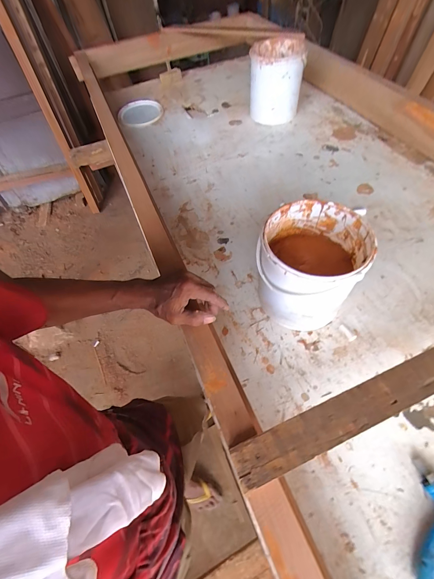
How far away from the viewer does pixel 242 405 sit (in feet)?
1.282

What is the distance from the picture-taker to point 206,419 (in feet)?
4.021

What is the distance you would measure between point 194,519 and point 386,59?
302.1 cm

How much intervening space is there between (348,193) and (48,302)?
2.544 ft

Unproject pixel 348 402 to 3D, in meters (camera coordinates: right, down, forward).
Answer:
(0.176, 0.150, 0.355)

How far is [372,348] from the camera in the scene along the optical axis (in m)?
0.520

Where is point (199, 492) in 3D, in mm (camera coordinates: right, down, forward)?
(-72, 818, 1072)

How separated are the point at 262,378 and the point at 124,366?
1.107 metres

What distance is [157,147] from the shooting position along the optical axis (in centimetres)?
108.7

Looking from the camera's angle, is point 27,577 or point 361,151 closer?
point 27,577

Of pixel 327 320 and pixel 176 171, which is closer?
pixel 327 320

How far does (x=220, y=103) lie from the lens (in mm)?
1075

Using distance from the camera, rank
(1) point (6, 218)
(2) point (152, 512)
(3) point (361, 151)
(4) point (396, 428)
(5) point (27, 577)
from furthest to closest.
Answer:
(1) point (6, 218)
(3) point (361, 151)
(4) point (396, 428)
(2) point (152, 512)
(5) point (27, 577)

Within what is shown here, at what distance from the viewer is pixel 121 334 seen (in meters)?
1.517

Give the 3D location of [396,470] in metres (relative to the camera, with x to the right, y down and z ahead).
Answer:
(0.284, 0.285, 0.419)

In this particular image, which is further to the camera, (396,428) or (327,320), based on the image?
(327,320)

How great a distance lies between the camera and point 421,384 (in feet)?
1.183

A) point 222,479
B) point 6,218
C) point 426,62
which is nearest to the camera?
point 222,479

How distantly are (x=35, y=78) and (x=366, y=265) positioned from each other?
6.879ft

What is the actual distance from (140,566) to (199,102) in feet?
4.520

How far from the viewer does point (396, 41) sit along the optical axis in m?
1.826

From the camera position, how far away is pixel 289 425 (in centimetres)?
34.9

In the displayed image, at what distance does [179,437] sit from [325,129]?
104.8 cm
